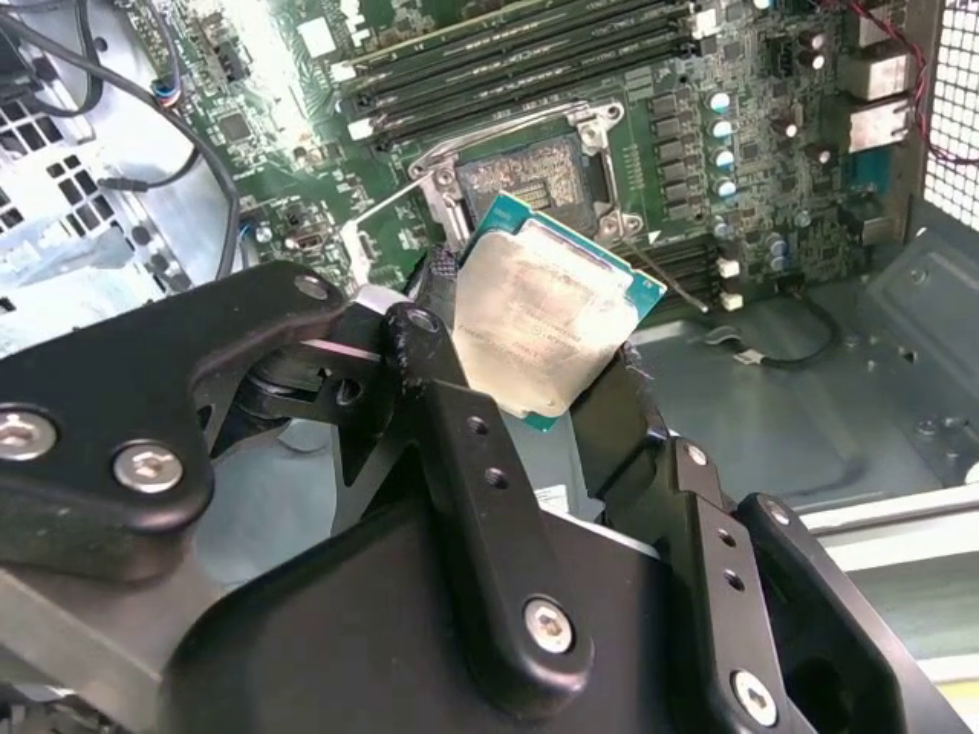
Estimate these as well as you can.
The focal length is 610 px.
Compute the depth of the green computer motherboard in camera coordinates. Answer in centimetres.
About 28.1 cm.

